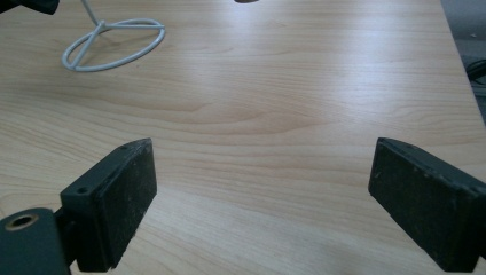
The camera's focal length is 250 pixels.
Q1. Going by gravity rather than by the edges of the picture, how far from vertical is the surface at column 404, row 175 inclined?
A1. 10°.

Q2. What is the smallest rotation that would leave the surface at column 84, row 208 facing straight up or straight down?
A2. 58°.

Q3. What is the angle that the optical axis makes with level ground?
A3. 47°.

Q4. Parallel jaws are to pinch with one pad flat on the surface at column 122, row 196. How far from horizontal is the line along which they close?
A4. 7°.

